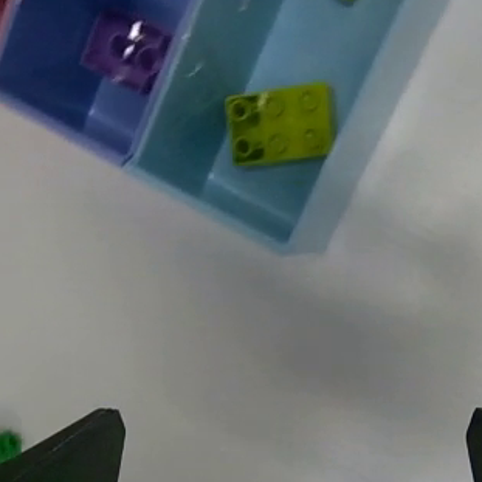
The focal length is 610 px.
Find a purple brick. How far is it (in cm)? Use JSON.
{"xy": [127, 48], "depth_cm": 28.6}
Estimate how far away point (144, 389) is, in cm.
33.2
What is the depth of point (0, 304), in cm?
34.7
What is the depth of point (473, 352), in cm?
28.8
